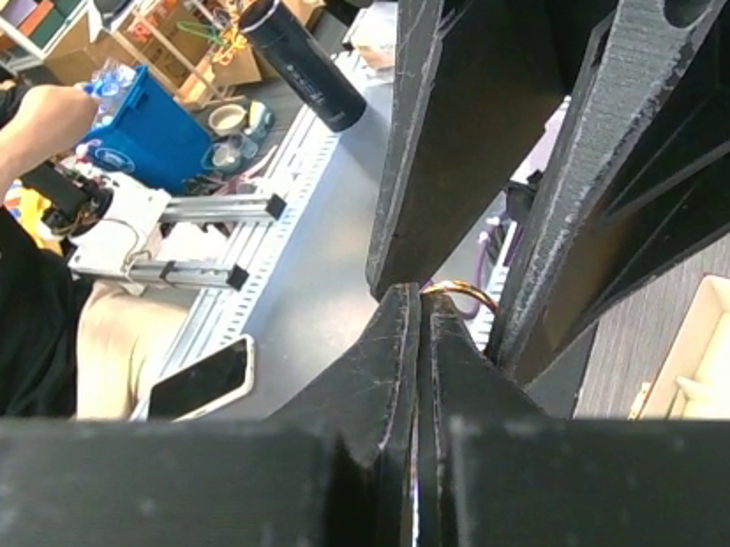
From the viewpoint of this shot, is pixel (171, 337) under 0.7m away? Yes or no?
No.
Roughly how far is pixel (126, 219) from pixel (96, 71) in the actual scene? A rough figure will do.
229cm.
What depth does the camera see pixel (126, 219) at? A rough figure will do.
114cm.
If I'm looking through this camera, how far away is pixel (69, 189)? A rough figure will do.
112cm.
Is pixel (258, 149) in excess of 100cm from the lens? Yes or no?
Yes.
